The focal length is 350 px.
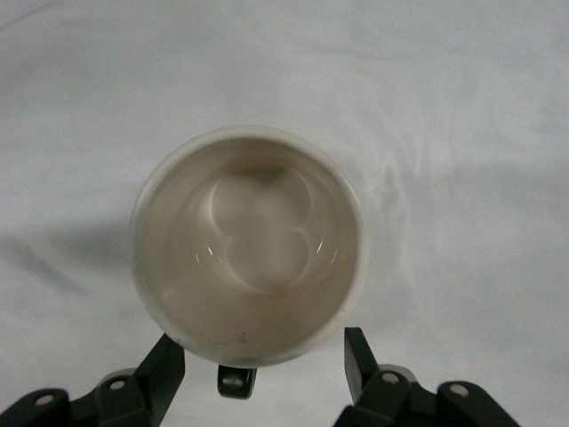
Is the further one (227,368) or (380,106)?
(380,106)

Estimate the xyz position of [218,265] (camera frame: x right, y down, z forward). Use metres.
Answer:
(-0.038, 0.028, 0.189)

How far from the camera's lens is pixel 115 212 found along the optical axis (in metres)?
0.207

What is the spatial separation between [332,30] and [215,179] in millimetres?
109

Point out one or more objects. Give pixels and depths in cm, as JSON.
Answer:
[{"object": "mug", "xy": [249, 240], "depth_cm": 19.4}, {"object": "dark handle", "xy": [237, 380], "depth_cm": 16.9}]

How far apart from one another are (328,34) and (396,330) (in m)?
0.180

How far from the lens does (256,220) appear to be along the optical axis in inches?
7.59

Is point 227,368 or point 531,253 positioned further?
point 531,253

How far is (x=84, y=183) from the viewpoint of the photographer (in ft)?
0.676

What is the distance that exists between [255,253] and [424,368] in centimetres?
12.7

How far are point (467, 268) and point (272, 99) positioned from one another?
0.155 metres

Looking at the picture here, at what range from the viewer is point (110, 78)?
0.661 feet

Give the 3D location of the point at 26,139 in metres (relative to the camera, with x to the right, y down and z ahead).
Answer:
(-0.156, -0.045, 0.204)

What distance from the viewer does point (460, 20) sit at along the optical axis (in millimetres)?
198

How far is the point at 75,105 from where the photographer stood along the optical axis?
20.3cm

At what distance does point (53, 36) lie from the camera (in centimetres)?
19.9

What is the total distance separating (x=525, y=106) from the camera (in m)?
0.203
